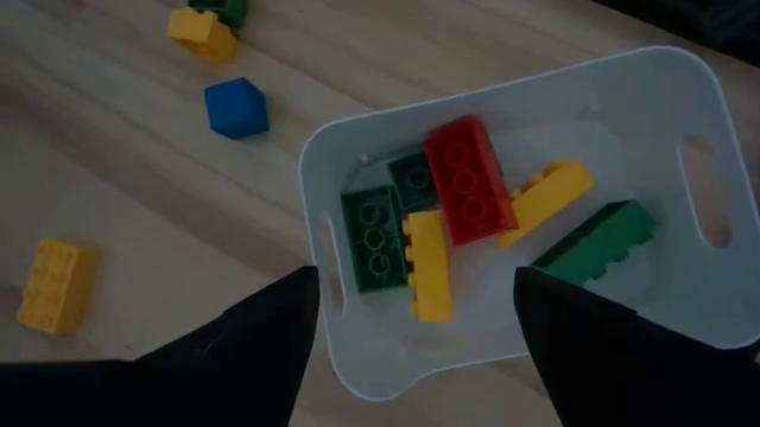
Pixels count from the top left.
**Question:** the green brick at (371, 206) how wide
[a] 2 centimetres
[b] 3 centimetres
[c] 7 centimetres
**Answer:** b

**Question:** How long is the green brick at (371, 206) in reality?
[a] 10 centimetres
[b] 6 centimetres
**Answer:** b

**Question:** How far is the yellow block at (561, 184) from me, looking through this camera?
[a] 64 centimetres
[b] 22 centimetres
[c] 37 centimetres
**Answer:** b

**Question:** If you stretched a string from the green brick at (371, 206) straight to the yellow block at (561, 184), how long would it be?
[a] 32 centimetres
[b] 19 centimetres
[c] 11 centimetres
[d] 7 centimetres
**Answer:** c

